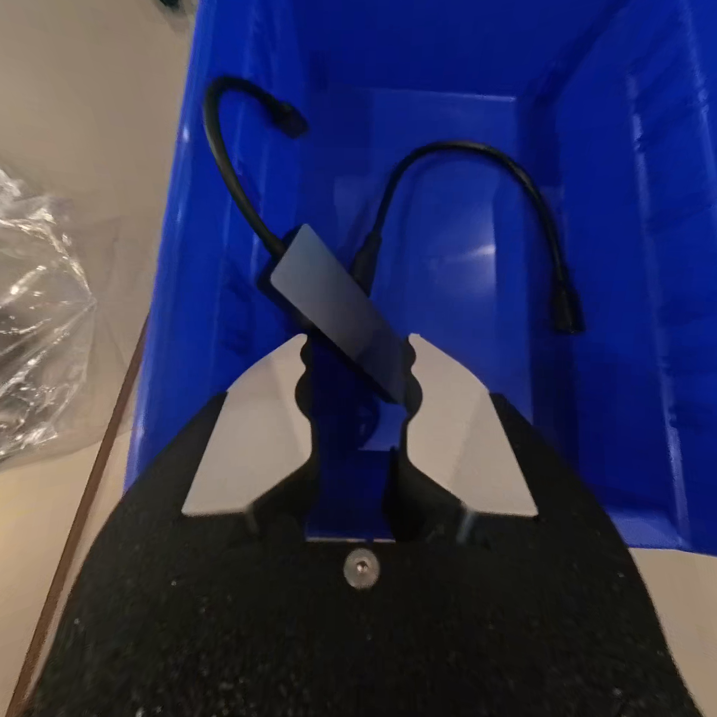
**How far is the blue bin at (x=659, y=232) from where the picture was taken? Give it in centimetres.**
14.5 centimetres, roughly.

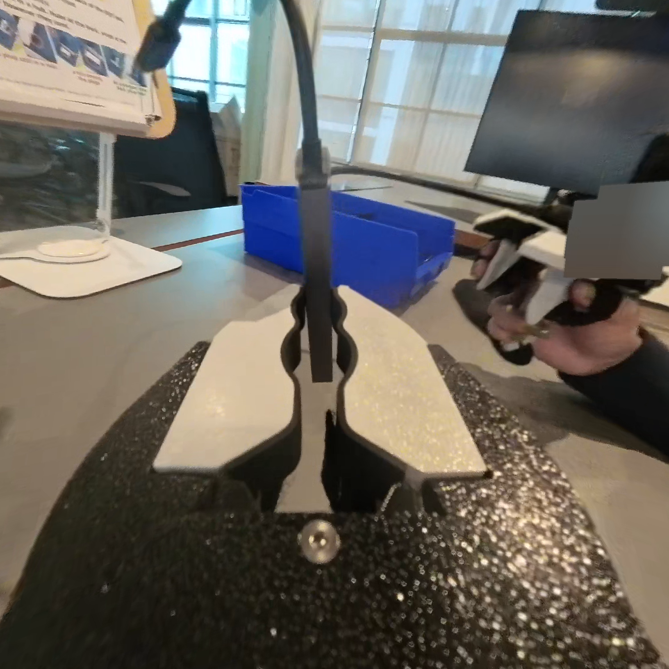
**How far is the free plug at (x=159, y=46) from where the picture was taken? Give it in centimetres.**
9.2 centimetres, roughly.

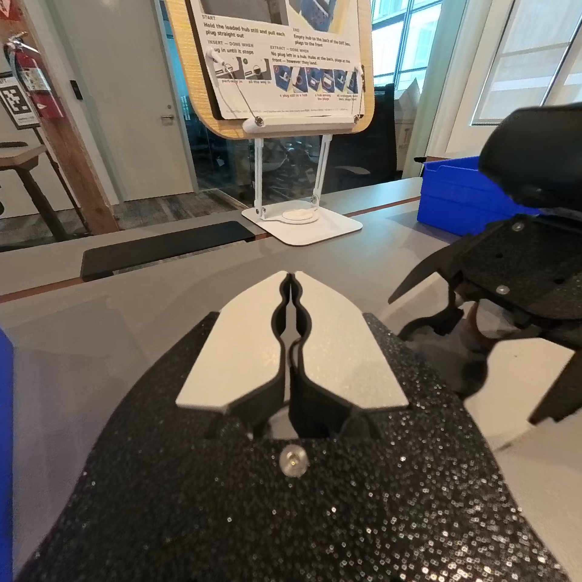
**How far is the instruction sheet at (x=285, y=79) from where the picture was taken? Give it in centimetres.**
35.9 centimetres, roughly.

